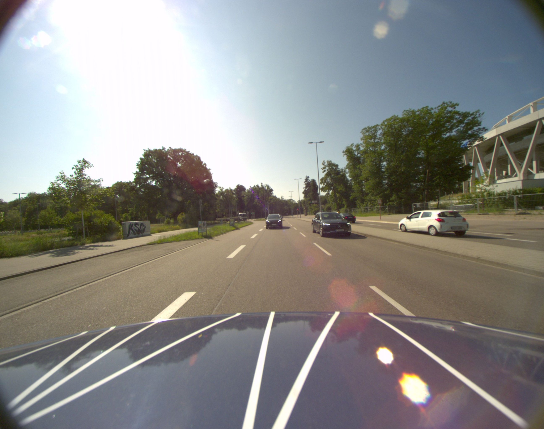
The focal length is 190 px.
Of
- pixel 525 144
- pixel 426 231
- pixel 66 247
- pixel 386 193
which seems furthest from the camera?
pixel 525 144

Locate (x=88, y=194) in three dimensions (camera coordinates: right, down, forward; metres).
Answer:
(-14.14, -1.68, 14.66)

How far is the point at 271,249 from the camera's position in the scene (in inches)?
355

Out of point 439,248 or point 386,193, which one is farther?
point 386,193

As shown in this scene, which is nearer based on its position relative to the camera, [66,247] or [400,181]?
[66,247]

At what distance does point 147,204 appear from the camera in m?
45.0

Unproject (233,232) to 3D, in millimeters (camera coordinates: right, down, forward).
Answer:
(-4180, 1648, 20105)

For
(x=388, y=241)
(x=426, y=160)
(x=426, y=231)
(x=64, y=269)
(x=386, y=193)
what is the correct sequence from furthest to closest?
(x=426, y=160)
(x=386, y=193)
(x=426, y=231)
(x=388, y=241)
(x=64, y=269)

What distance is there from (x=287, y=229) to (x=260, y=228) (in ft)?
14.2

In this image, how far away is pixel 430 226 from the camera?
426 inches

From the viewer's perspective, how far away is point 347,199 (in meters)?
66.0

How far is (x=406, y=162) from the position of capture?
41009 mm

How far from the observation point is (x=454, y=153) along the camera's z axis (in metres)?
43.6

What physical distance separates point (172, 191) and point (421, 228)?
1741 inches

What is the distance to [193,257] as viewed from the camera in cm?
831

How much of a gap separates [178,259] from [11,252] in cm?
886

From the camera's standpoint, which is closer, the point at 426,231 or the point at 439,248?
the point at 439,248

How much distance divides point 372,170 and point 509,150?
148 feet

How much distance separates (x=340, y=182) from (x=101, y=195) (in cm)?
6808

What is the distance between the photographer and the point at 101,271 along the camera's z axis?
256 inches

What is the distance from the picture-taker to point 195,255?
8.66m

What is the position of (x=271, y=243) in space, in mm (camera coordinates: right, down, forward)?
(-80, 1546, 11090)

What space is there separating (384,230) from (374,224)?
804cm
